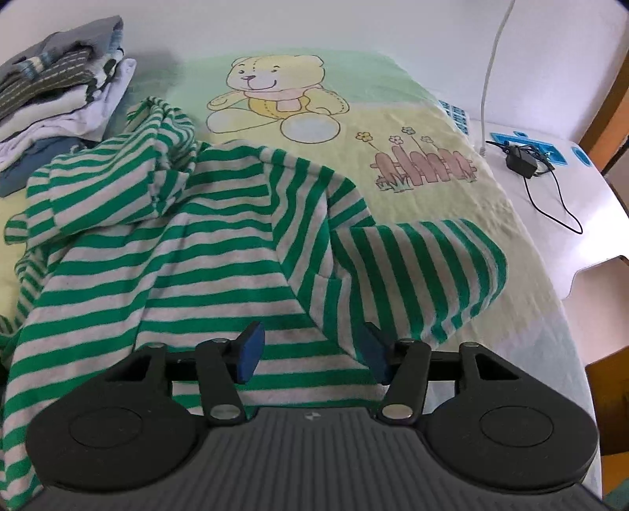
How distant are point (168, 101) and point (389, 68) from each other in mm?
358

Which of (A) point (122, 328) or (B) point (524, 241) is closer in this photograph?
(A) point (122, 328)

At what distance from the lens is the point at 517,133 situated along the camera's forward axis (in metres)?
0.592

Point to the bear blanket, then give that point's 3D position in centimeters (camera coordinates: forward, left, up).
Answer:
(429, 200), at (25.5, -10.6, 5.4)

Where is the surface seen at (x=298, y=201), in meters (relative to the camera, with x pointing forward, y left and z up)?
(0.215, 0.013, 0.043)

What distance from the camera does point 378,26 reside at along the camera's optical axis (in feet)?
1.319

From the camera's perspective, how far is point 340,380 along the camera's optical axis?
0.518 ft

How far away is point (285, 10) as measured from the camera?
357mm

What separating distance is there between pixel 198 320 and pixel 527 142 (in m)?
0.816

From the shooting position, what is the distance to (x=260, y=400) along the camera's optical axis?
0.151 metres

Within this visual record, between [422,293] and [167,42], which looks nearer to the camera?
[422,293]

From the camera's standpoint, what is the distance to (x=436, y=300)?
0.178 metres

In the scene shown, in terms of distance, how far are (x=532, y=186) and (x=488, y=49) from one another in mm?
318

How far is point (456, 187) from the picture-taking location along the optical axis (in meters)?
0.267

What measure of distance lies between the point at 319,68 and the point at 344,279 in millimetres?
366

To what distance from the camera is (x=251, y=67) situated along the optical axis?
1.256 feet

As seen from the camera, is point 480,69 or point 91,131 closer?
point 91,131

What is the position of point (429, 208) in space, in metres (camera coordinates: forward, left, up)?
(0.250, -0.103, 0.046)
